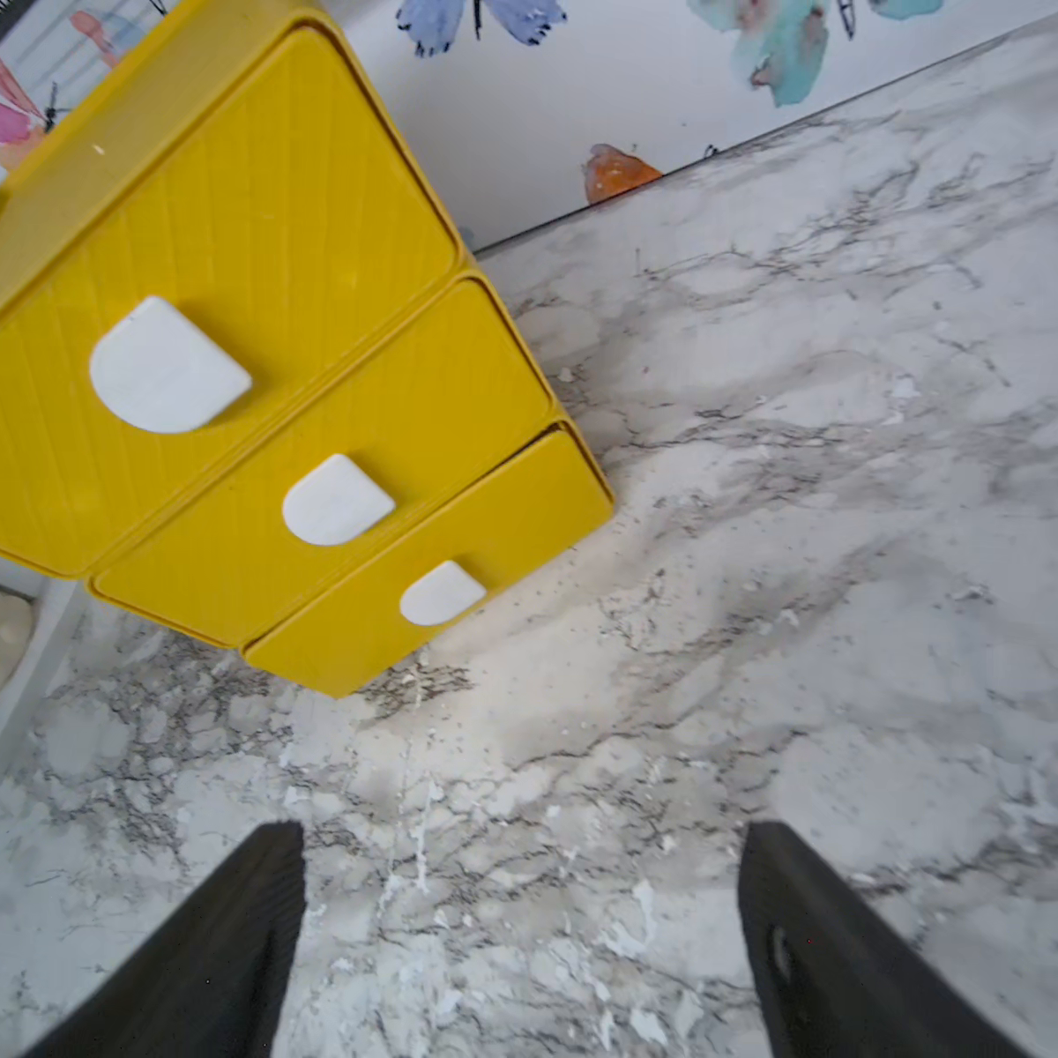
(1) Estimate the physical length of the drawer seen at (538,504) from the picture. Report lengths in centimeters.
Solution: About 17.9 centimeters.
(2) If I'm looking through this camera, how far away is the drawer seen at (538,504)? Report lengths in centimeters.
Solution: It's 27.3 centimeters away.
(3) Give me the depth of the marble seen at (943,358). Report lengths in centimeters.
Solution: The depth is 26.0 centimeters.
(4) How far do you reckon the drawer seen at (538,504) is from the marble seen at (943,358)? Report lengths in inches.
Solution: Close to 7.4 inches.
